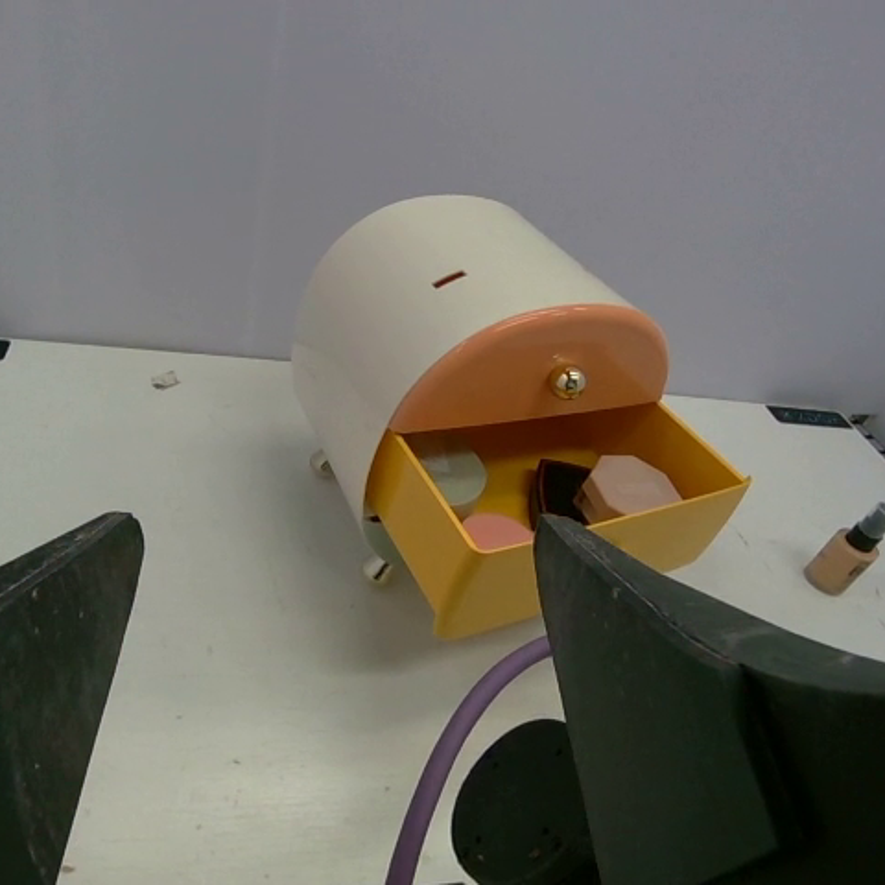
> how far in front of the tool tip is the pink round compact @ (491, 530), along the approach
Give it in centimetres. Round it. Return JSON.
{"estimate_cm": 18}
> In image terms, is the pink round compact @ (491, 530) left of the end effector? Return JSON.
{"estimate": false}
